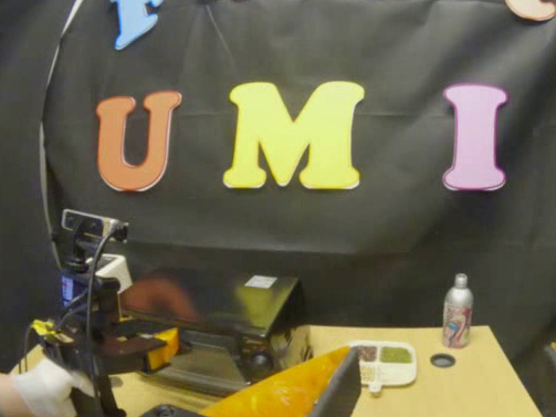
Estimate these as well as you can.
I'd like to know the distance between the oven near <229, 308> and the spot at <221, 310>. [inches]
0.6
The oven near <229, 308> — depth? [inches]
23.0
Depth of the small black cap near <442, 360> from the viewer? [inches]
23.7
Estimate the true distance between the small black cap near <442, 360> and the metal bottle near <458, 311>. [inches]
4.9
